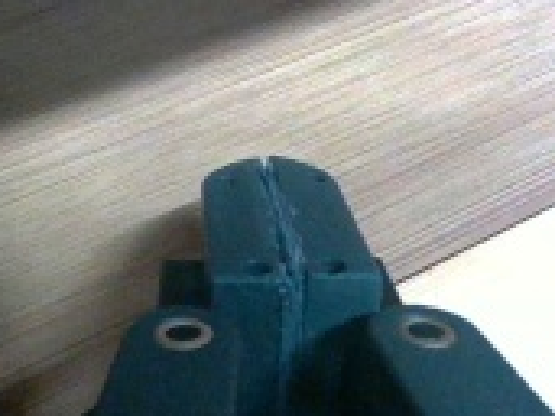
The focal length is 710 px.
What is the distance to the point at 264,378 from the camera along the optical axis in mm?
78

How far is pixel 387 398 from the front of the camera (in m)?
0.07

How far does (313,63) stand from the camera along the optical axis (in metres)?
0.14

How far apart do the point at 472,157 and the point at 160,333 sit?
7.7 cm

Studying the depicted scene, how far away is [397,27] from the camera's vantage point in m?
0.14

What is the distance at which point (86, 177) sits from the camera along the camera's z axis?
11.9 centimetres

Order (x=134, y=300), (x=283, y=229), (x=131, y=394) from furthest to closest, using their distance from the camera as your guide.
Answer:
(x=134, y=300), (x=283, y=229), (x=131, y=394)

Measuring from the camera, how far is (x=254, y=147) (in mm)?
126

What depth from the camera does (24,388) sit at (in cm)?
9.5

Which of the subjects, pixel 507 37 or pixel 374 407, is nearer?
pixel 374 407

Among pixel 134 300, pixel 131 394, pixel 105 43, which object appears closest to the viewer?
pixel 131 394

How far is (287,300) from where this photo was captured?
2.98 inches

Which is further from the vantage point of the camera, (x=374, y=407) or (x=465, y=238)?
(x=465, y=238)

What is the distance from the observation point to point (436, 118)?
13.2 cm

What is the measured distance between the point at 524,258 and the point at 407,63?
4.5cm

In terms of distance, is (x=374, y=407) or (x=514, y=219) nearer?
(x=374, y=407)

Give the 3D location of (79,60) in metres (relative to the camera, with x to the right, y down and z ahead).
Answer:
(-0.039, -0.029, 0.133)

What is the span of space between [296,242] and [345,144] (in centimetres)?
5.0

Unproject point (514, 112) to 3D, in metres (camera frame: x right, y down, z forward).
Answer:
(0.043, -0.018, 0.134)

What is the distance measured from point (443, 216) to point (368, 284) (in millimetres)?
49

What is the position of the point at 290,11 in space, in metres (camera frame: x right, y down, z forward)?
(0.002, -0.040, 0.144)

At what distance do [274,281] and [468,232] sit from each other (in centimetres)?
5.5
